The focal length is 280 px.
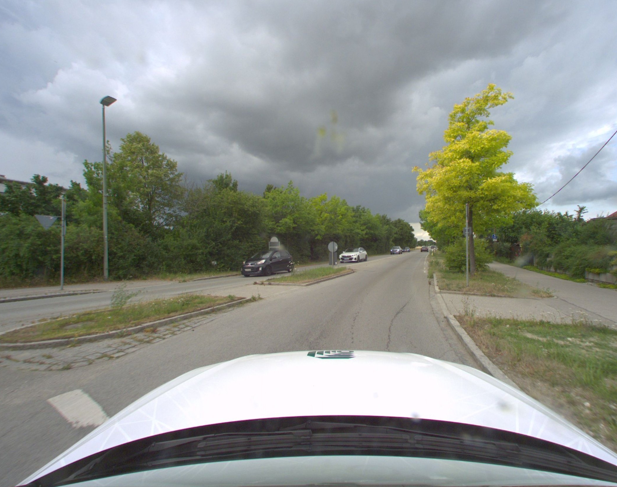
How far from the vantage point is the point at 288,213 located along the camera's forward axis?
2744cm

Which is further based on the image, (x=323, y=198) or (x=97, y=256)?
(x=323, y=198)

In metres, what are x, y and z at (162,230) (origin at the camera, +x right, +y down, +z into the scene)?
(-10.80, -0.93, 21.91)

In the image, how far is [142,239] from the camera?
15.6 meters

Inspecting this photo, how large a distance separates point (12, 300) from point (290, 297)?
8.55 meters

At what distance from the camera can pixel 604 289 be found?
9381mm

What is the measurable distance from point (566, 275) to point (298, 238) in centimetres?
2010

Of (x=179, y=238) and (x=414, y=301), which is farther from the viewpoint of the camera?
(x=179, y=238)

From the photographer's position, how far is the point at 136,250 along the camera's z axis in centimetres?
1495

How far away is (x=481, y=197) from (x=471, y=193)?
1.18ft

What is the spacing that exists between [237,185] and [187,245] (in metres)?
10.0

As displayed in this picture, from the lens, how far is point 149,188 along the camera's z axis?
61.4ft

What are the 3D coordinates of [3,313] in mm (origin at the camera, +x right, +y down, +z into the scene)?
(-6875, 1568, 6930)

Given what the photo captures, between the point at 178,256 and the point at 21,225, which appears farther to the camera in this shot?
the point at 178,256

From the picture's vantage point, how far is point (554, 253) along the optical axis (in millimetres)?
17219

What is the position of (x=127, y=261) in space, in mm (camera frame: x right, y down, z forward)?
(-8781, 883, 14501)

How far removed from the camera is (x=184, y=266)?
16.5 metres

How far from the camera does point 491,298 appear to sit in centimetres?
725

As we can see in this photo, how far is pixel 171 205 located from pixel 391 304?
19.4 metres

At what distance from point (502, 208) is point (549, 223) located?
13458mm

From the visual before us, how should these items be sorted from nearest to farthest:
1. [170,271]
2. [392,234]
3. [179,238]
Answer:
[170,271]
[179,238]
[392,234]

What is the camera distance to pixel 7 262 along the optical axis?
38.8 ft

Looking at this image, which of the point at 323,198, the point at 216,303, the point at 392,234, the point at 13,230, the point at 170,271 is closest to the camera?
the point at 216,303
